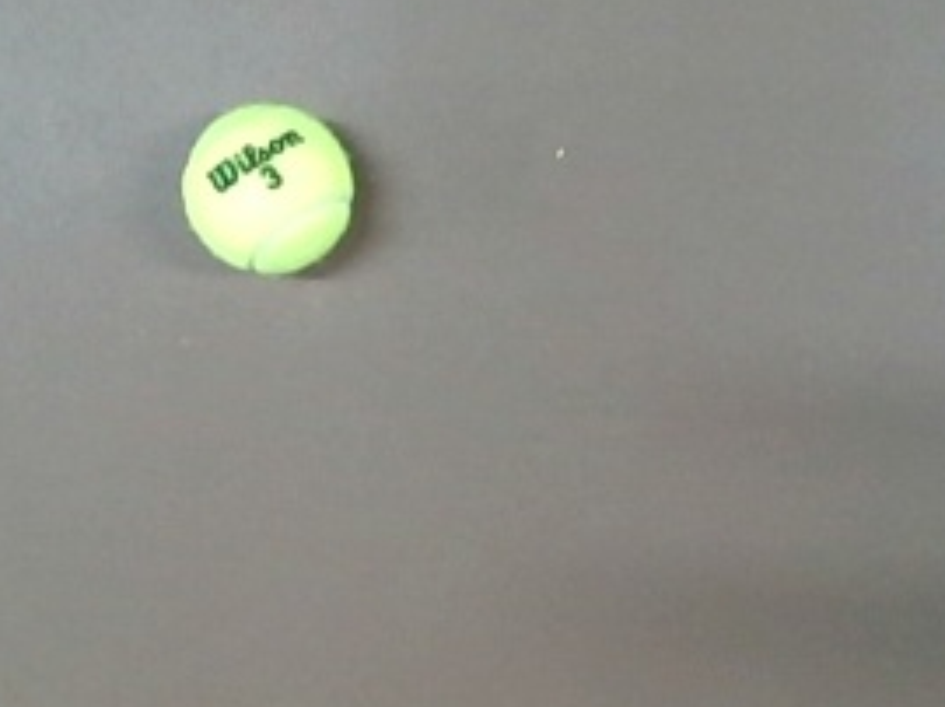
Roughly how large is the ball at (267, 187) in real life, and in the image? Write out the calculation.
Actual span ≈ 6.8 cm
Endpoints: (267, 103), (267, 274)
Span in pixels = 274 - 103 = 171 px
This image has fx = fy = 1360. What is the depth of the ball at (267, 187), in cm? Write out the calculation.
Distance from the camera = focal length * actual span / span in pixels = 1360 * 6.8 / 171 = 54.1 cm
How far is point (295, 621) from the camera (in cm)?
62.2
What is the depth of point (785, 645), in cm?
61.7
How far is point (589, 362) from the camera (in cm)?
60.0
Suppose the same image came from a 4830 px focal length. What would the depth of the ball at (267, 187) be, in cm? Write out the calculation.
Distance from the camera = focal length * actual span / span in pixels = 4830 * 6.8 / 171 = 192.1 cm
